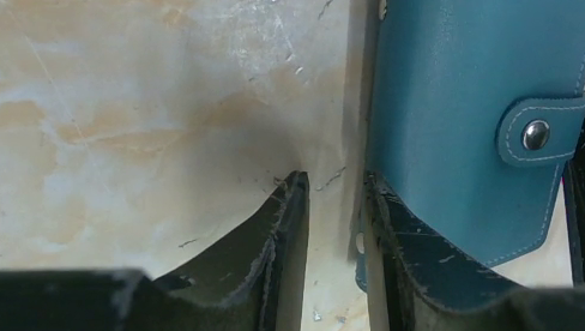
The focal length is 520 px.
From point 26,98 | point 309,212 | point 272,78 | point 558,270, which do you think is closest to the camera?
point 26,98

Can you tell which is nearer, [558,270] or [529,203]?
[529,203]

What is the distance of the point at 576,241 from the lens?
0.171 meters

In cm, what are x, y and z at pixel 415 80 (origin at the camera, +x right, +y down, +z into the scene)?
(3.2, -2.2, 13.3)

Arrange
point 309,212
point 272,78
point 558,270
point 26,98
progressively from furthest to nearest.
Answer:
point 558,270, point 309,212, point 272,78, point 26,98

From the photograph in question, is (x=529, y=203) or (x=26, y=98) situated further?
(x=529, y=203)

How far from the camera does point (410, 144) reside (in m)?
0.141

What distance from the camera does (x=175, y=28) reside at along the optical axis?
0.121 m

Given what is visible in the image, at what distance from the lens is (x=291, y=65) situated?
0.137 meters

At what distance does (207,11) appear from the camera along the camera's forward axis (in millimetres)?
122

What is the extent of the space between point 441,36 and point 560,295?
0.101 m

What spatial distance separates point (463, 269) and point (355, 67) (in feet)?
0.258

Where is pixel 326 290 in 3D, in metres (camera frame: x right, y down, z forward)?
(0.012, 0.042, 0.178)

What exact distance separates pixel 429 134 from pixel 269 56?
49 mm

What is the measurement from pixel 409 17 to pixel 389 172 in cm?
4.4

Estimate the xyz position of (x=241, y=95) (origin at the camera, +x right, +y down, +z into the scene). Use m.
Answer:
(-0.013, -0.018, 0.135)

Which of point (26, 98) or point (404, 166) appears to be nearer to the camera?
point (26, 98)

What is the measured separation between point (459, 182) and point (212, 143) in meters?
0.073

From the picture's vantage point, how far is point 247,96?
0.446 feet

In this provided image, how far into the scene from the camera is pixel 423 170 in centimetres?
14.6

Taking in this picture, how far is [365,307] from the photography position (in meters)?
0.190

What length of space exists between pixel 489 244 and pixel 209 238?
92mm

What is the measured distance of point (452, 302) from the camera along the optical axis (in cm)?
6.4
